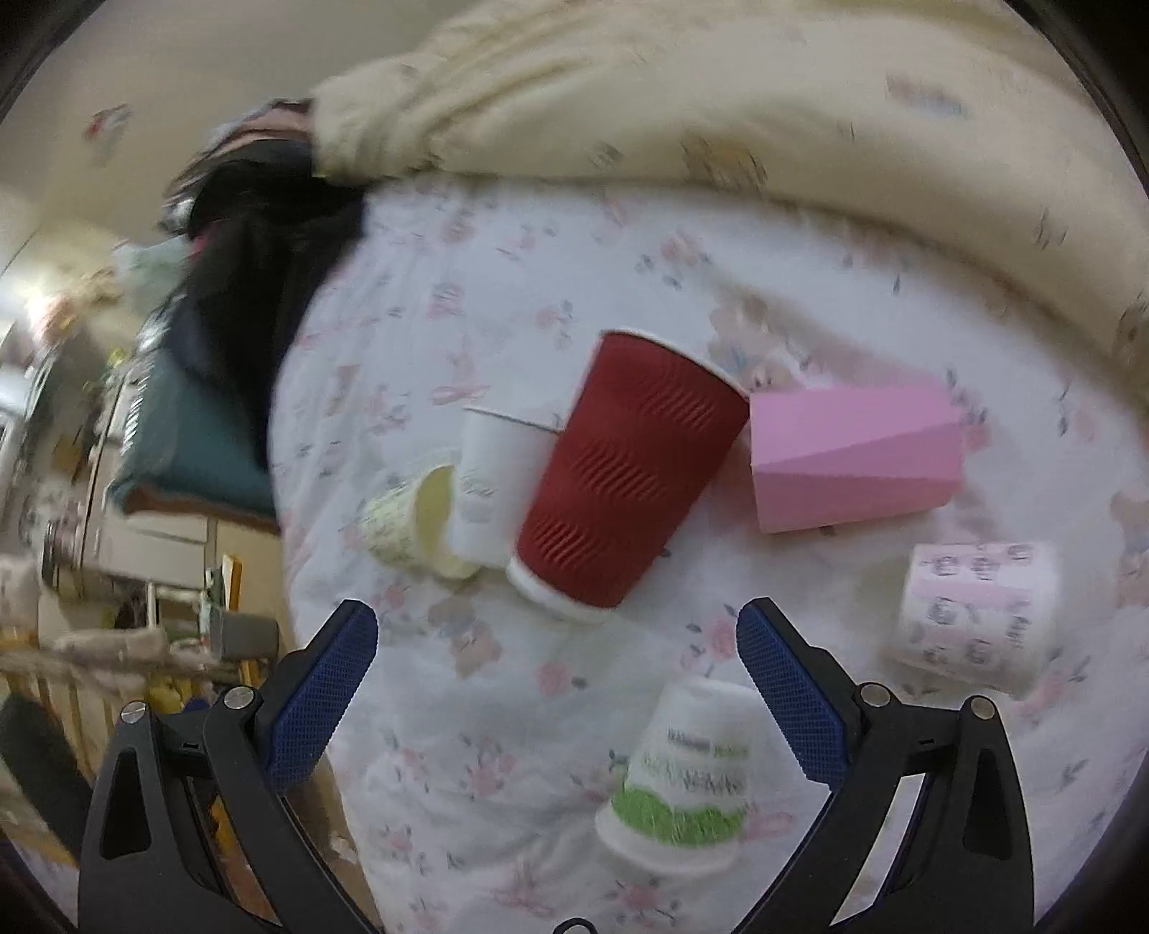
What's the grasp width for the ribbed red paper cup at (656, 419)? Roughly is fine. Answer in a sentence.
The span of the ribbed red paper cup at (656, 419) from edge to edge is 3 inches.
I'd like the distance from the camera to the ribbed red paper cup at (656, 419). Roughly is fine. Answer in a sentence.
The ribbed red paper cup at (656, 419) has a depth from the camera of 7 inches.
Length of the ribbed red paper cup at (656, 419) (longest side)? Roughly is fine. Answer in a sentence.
The true length of the ribbed red paper cup at (656, 419), not its pixel size, is 5 inches.
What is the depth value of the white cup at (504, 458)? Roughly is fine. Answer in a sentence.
The estimated depth of the white cup at (504, 458) from the camera is 9 inches.
